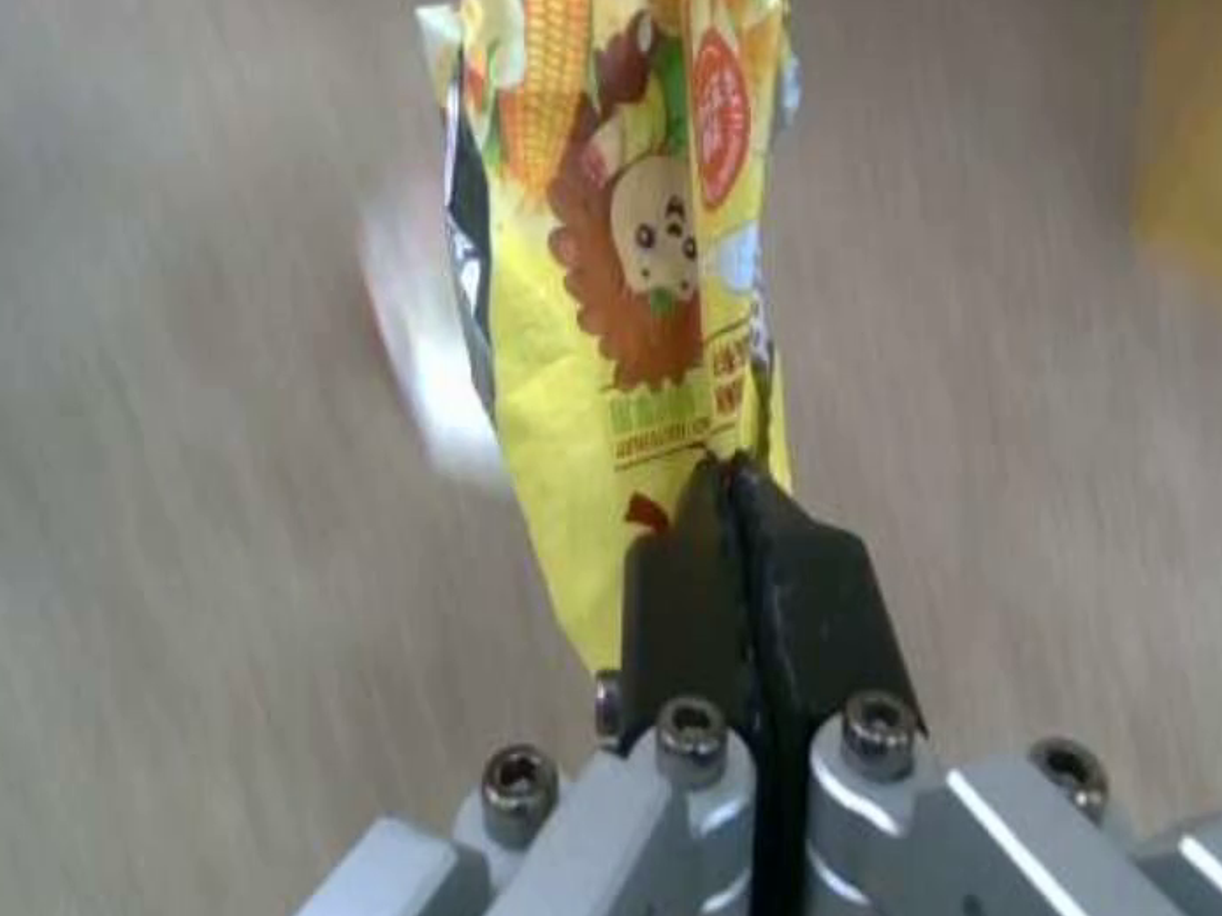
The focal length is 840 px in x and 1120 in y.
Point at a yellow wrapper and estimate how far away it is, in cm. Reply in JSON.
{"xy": [618, 90], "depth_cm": 14.2}
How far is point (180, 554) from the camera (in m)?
0.325
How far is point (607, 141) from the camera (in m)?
0.143
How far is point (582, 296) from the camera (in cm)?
14.7
